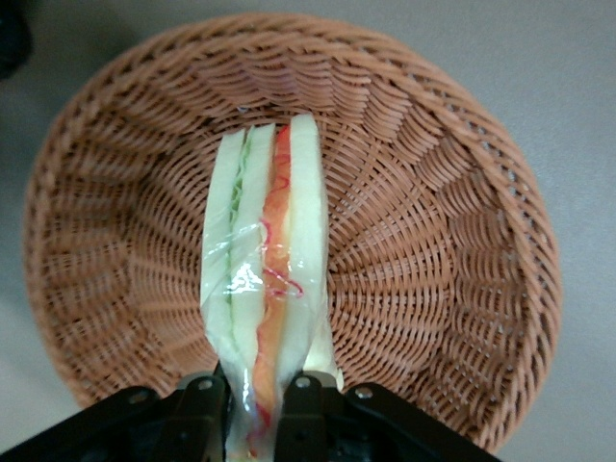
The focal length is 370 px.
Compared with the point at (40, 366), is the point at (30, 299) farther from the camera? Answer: No.
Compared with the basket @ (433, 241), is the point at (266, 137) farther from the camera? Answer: No.
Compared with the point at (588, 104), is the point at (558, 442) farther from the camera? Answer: Yes.
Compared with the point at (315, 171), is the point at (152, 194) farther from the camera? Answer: Yes.
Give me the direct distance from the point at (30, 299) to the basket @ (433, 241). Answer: Approx. 24.2 cm.
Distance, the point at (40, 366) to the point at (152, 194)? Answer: Approx. 20.2 cm.
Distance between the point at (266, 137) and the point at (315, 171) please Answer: Approx. 3.0 cm.
